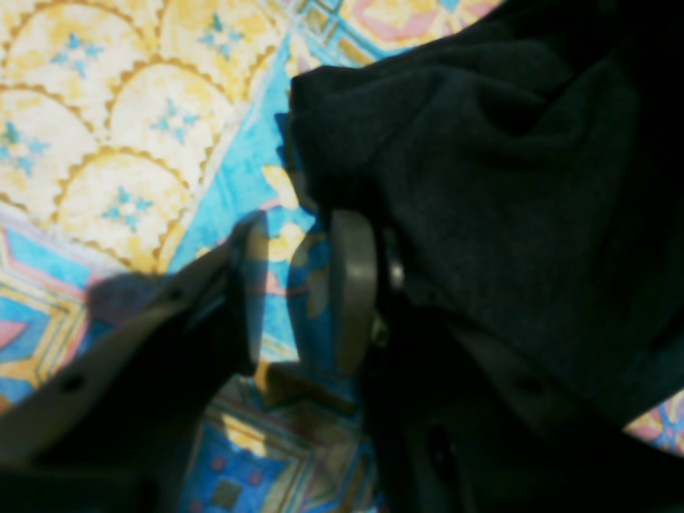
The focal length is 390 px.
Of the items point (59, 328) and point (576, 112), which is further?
point (576, 112)

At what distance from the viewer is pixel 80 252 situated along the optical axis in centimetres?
9.7

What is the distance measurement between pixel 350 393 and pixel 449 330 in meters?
0.07

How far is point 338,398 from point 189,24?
0.396 feet

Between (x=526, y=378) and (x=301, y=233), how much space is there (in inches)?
2.96

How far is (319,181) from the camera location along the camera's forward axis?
0.363 ft

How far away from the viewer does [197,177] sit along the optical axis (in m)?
0.11

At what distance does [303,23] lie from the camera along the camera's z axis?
0.12 metres

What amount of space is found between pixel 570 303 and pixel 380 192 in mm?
80

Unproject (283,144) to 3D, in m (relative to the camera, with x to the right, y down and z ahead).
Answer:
(-0.018, -0.034, 0.116)

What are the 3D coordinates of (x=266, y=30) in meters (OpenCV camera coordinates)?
(-0.022, -0.066, 0.112)

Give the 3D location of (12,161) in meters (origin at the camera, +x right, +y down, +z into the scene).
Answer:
(-0.082, -0.024, 0.090)

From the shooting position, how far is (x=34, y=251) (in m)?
0.09

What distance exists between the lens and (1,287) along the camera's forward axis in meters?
0.09

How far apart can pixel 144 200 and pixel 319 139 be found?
50 millimetres

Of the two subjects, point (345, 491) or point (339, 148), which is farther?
point (345, 491)

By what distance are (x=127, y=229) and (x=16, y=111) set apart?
0.04m

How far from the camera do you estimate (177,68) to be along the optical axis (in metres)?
0.10

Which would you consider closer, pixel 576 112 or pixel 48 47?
pixel 48 47

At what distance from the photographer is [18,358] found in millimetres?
93

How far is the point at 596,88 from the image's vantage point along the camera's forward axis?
0.13 metres
